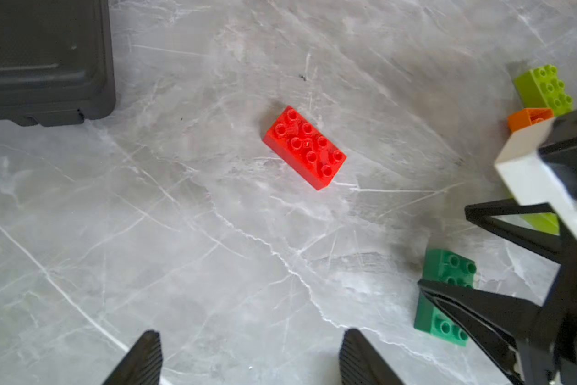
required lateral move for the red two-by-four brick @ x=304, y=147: Right.
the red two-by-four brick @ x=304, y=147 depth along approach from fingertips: 17 cm.
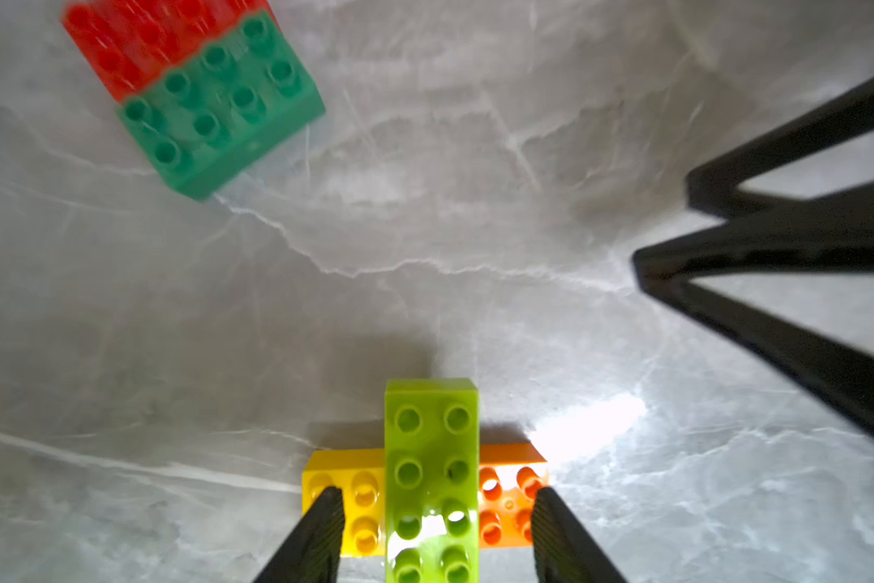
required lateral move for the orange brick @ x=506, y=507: Right.
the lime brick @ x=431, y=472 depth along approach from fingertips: 2 cm.
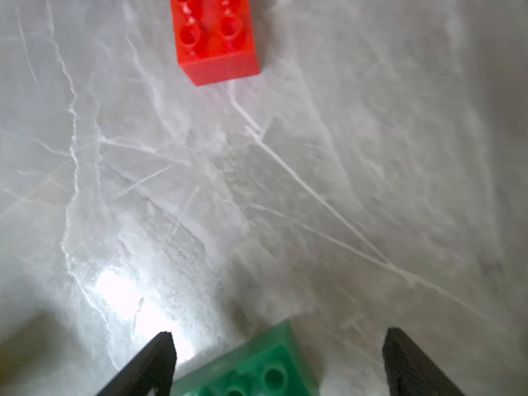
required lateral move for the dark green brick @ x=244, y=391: Left.
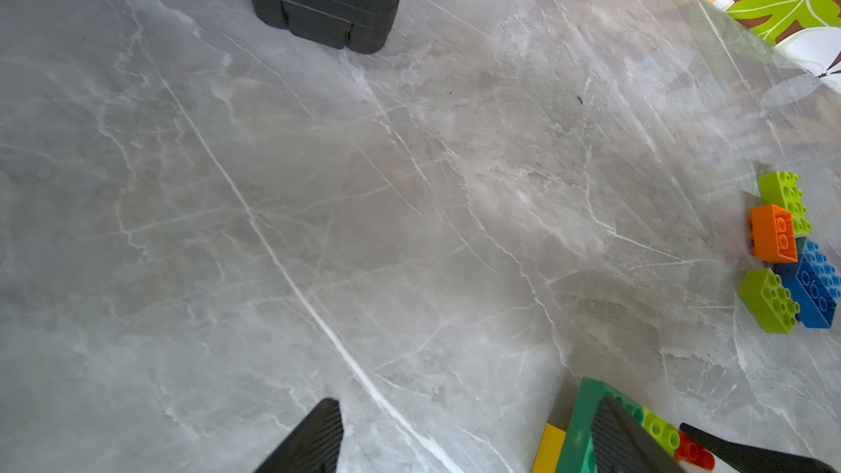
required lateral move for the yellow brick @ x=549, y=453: Right.
